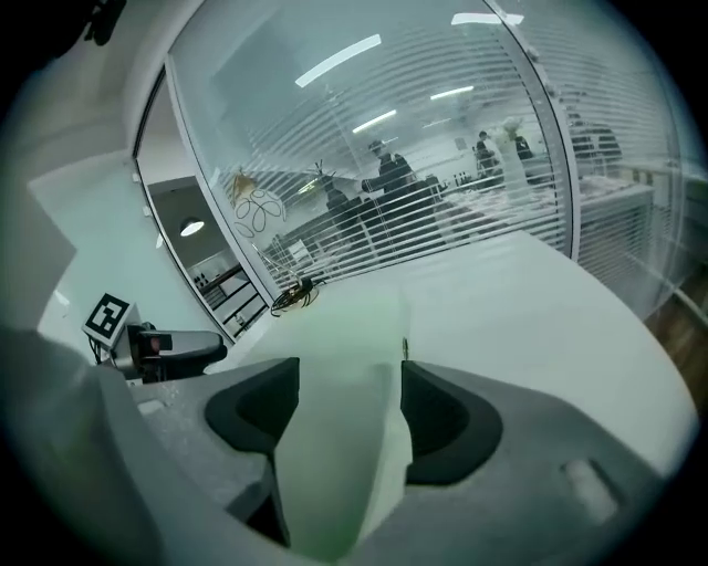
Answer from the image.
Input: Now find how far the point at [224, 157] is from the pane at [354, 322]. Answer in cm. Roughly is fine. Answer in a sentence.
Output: The straight-line distance between the pane at [354, 322] and the point at [224, 157] is 69 cm.
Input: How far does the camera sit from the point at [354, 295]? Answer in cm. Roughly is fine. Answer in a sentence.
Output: The image puts the point at [354, 295] at a depth of 39 cm.
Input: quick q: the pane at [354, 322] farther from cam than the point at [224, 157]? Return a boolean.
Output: false
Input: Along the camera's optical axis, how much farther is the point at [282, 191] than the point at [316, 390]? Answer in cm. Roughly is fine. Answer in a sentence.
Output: Relative to the camera, the point at [282, 191] is deeper than the point at [316, 390] by 24 cm.
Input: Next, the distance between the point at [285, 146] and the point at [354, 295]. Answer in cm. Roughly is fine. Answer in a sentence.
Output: The straight-line distance between the point at [285, 146] and the point at [354, 295] is 45 cm.
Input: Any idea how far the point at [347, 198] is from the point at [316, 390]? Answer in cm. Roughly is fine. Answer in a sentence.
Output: The distance of the point at [347, 198] from the point at [316, 390] is about 42 cm.
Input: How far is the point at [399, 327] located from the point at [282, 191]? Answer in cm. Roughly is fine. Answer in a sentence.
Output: Measured in 3D, the distance from the point at [399, 327] to the point at [282, 191] is 48 cm.
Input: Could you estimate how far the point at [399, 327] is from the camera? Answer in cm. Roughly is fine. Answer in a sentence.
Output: From where the picture was taken, the point at [399, 327] is about 24 cm away.
